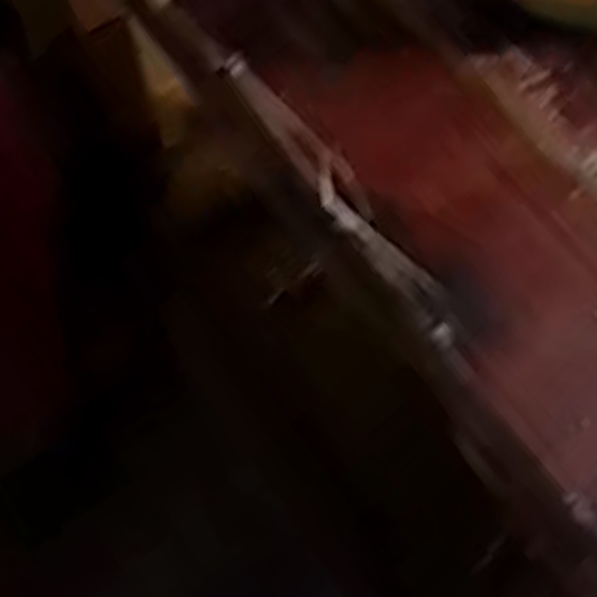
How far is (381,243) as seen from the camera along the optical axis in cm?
52.0

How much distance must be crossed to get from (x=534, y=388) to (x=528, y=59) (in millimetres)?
228

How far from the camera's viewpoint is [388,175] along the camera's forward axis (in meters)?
0.546

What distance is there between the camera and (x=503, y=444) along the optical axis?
18.78 inches

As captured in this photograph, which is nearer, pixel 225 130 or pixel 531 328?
pixel 531 328

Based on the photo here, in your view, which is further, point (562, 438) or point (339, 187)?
point (339, 187)

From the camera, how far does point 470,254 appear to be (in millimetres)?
515

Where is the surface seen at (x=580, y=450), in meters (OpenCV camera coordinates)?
(0.119, 0.064, 0.449)

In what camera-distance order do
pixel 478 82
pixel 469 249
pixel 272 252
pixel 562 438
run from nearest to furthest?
pixel 562 438 → pixel 469 249 → pixel 478 82 → pixel 272 252

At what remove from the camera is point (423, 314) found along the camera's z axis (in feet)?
1.640

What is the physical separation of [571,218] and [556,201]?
1.3 centimetres

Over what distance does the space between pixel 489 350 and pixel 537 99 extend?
171mm

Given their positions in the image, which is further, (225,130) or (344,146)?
(225,130)

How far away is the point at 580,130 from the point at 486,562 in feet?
2.281

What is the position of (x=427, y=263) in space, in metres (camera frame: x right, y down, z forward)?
(0.062, -0.017, 0.507)

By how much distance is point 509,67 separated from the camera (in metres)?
0.596

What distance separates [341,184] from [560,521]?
20.2cm

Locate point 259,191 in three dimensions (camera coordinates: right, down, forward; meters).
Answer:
(-0.052, -0.141, 1.394)

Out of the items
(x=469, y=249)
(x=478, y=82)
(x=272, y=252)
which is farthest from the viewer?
(x=272, y=252)

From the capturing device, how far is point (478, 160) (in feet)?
1.808

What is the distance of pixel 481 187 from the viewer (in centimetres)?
54.4

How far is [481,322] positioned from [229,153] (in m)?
1.026

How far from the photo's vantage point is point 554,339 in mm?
481
